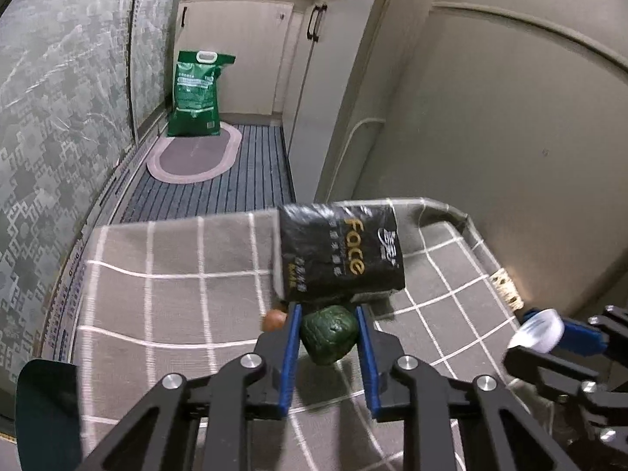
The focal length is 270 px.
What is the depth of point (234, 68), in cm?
100.5
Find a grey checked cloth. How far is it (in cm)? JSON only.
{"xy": [165, 303], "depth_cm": 12.2}
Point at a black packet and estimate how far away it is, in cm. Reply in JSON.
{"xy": [339, 255], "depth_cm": 14.3}
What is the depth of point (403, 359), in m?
0.080
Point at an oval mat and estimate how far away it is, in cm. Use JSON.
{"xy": [196, 155], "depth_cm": 97.6}
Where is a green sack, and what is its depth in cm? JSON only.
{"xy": [196, 95], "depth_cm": 96.0}
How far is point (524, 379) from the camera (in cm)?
8.9
